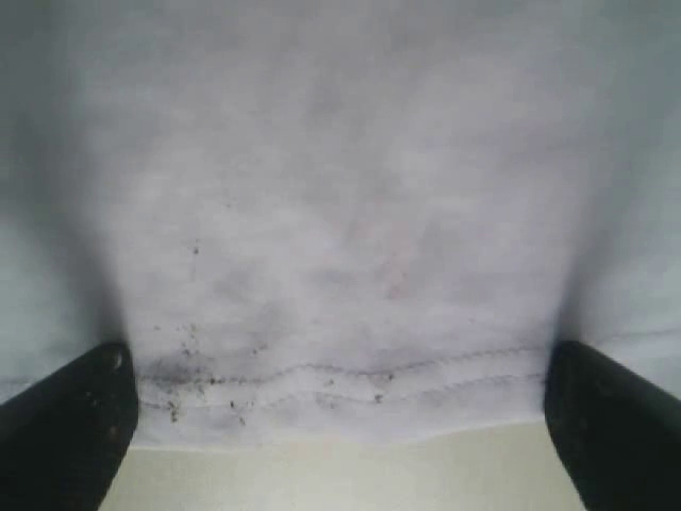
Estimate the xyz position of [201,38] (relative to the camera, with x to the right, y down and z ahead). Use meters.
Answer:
(-0.025, -0.036, 0.097)

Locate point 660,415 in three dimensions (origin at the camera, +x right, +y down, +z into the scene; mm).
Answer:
(52, 29, 85)

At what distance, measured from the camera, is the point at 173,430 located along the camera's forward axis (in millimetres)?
123

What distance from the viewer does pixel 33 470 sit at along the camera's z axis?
83 mm

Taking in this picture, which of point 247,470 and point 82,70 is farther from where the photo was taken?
point 247,470

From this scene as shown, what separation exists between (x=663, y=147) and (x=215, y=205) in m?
0.089

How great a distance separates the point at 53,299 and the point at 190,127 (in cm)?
4.8

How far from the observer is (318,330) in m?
0.117

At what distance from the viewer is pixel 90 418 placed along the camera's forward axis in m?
0.100

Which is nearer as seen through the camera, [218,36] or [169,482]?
[218,36]

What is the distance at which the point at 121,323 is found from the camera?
115 millimetres

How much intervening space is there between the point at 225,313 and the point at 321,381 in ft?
0.089

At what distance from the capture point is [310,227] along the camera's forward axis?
10.9cm

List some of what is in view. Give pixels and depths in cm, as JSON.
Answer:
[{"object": "hem", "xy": [341, 384], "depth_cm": 12.1}]

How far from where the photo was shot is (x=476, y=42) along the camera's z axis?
0.098 metres

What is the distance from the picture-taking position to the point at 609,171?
0.345 ft
